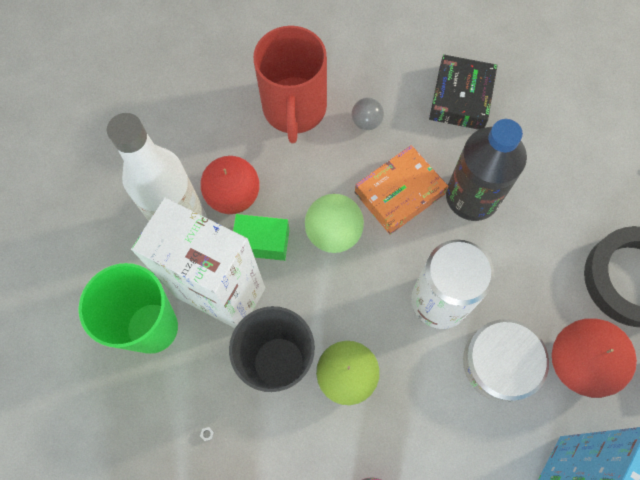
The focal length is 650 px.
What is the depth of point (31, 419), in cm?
69.6
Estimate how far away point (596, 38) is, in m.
0.845
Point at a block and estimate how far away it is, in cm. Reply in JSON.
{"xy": [264, 235], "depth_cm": 72.5}
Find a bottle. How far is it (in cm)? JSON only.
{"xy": [486, 170], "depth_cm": 65.5}
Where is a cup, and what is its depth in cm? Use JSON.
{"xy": [271, 349], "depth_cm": 71.3}
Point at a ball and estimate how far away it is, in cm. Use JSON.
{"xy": [367, 113], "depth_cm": 77.0}
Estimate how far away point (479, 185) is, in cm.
67.6
